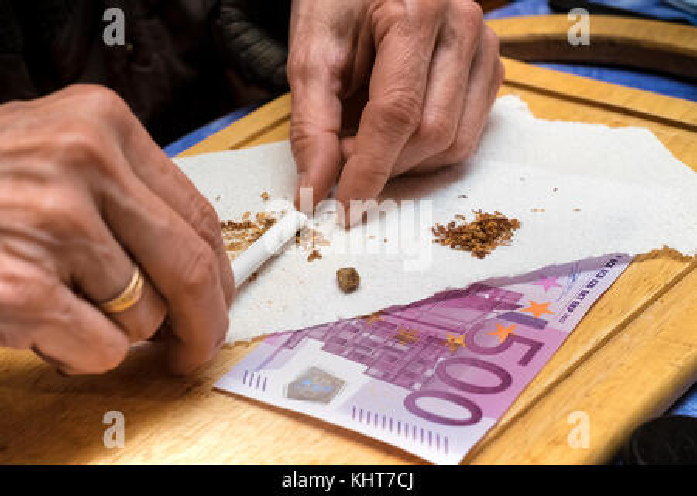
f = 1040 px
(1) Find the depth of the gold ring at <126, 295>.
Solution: Roughly 33.5 centimeters.
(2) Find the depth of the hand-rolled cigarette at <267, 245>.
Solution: Roughly 42.8 centimeters.
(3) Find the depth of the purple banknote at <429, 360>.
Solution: Roughly 37.7 centimeters.
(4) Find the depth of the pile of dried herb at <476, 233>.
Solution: Roughly 43.4 centimeters.
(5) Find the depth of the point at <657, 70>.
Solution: Roughly 58.0 centimeters.
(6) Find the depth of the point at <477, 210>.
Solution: Roughly 45.5 centimeters.
